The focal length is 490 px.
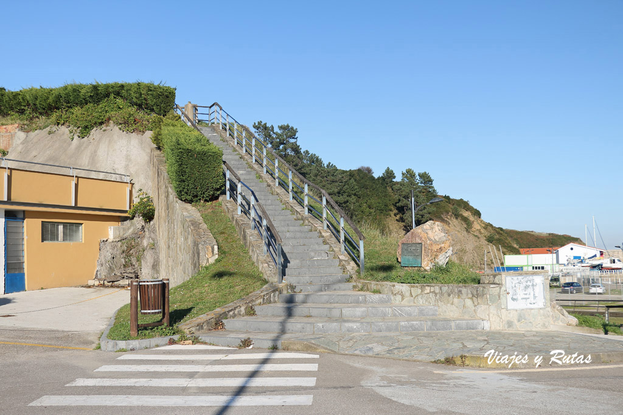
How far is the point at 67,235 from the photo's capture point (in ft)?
68.2

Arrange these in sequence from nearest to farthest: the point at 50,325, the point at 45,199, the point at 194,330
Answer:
the point at 194,330 → the point at 50,325 → the point at 45,199

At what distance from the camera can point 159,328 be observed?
362 inches

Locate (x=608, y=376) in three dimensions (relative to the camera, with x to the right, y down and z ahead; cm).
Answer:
(393, 224, 650)

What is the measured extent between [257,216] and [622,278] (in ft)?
161

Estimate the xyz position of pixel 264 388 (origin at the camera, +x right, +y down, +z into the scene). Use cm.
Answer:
(-58, 225, 611)

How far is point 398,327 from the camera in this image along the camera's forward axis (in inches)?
366

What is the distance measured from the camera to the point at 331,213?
14914 mm

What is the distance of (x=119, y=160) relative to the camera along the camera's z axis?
24.7 meters

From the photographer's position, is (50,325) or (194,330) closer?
(194,330)

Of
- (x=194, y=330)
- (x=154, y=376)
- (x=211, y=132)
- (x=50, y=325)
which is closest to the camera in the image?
(x=154, y=376)

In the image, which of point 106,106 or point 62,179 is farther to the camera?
point 106,106

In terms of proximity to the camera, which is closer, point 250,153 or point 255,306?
point 255,306

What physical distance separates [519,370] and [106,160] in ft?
75.6

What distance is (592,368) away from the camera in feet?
22.8

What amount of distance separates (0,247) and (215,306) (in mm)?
11992

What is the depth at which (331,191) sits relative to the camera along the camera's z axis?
175 feet

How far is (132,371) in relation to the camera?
7070 mm

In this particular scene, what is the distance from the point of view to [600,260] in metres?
79.3

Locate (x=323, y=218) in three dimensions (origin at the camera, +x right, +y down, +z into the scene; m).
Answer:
(0.36, 0.33, 15.01)

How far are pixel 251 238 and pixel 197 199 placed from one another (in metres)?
4.17

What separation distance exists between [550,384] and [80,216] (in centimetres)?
2007

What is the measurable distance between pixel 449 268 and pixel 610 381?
6149 mm
